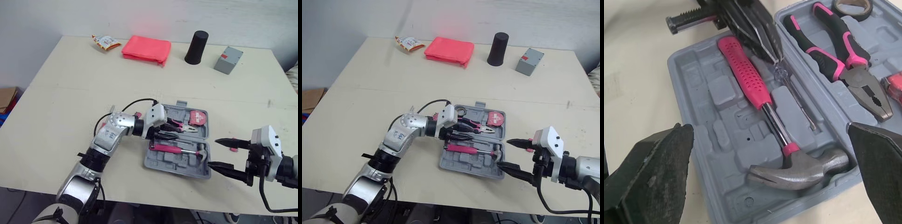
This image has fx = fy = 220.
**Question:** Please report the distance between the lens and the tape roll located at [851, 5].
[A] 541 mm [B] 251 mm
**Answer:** B

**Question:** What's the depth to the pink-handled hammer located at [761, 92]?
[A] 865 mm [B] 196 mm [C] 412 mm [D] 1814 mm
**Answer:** B

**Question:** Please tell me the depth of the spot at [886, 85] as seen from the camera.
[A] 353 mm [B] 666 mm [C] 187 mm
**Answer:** C

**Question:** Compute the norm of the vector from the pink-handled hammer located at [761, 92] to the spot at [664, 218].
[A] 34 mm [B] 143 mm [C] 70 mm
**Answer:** B

